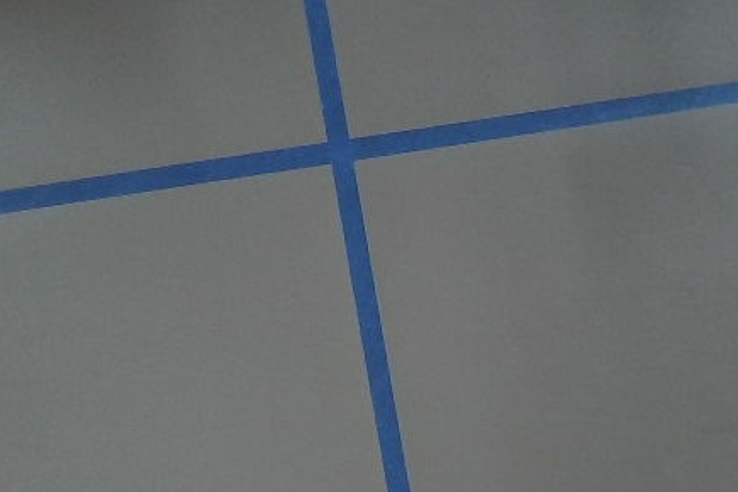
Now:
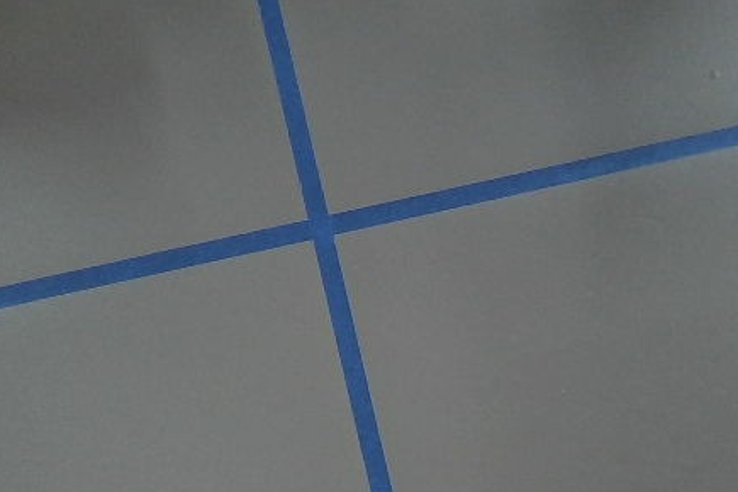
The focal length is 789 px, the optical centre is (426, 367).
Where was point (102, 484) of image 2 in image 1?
[94, 408]
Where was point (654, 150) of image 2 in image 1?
[695, 94]
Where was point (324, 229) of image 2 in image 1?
[344, 154]
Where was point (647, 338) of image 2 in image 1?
[675, 291]
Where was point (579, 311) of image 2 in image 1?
[606, 258]
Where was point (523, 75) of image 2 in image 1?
[564, 4]
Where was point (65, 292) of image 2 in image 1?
[63, 202]
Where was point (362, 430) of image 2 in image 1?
[372, 368]
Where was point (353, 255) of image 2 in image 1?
[374, 183]
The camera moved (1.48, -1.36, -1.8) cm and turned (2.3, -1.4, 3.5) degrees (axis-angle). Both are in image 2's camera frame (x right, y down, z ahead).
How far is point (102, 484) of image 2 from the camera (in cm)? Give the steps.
Same point in image 1: (94, 408)
Lens distortion: small
With the camera's turn undone = (94, 408) rotated by (-2.3, 1.4, -3.5) degrees = (119, 459)
Disparity in y = 459 - 484 = -25 px
Pixels from centre = 459 - 367 = 92 px
Depth = (focal length × move down - pixels from centre × move ahead) / disparity = (789 × (-1.36) - 92 × (-1.8)) / (-25) = (-1073.04 - (-165.6)) / (-25) = -907.44 / (-25) = 36.3 cm
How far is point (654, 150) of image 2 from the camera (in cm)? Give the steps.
Same point in image 1: (695, 94)
Lens distortion: small
With the camera's turn undone = (695, 94) rotated by (-2.3, 1.4, -3.5) degrees = (697, 111)
Disparity in x = 697 - 654 = 43 px
Pixels from centre = 697 - 426 = 271 px
Depth = (focal length × move right - pixels from centre × move ahead) / disparity = (789 × 1.48 - 271 × (-1.8)) / 43 = (1167.72 - (-487.8)) / 43 = 1655.52 / 43 = 38.5 cm
